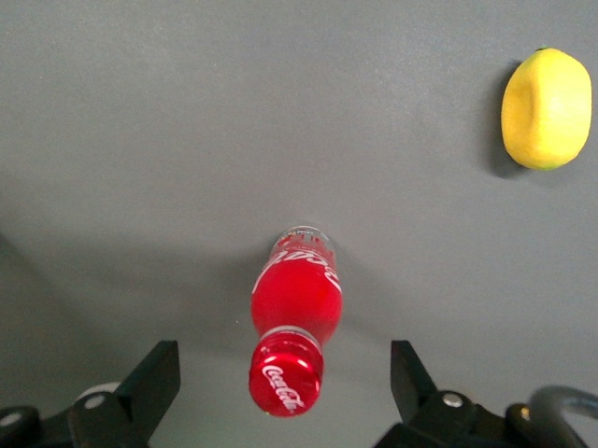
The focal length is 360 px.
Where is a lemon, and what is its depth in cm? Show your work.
Position in the image: (547, 110)
Edge pixels: (546, 48), (546, 169)
Span in pixels = 169 − 48 = 121 px
Actual span ≈ 8.5 cm
Depth = focal length × actual span ÷ span in pixels = 360 × 8.5 ÷ 121 = 25.3 cm
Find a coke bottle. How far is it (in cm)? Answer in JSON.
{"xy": [293, 313], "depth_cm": 15.9}
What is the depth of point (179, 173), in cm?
29.8
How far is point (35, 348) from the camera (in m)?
0.327
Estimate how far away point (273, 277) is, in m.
0.185
